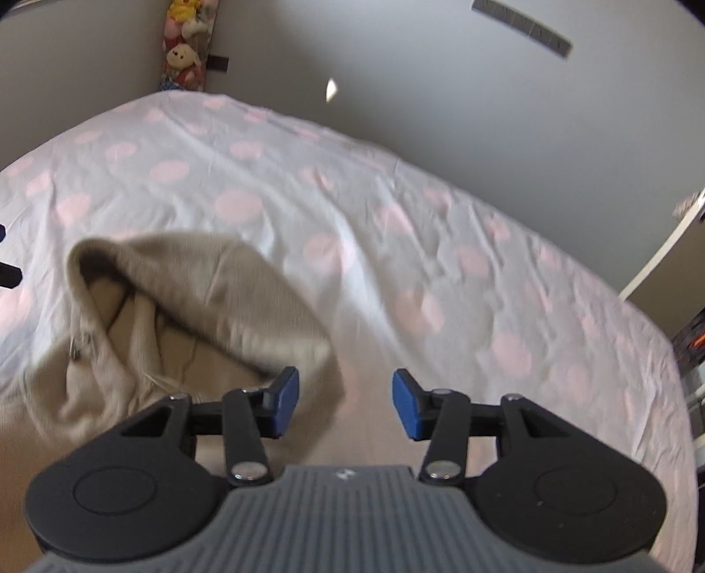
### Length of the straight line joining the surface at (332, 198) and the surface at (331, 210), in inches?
1.3in

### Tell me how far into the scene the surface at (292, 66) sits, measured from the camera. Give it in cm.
129.3cm

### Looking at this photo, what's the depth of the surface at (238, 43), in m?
1.255m

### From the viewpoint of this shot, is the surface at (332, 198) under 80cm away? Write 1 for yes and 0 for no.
1

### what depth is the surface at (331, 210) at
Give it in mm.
480mm

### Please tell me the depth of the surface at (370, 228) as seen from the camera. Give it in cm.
48.2cm

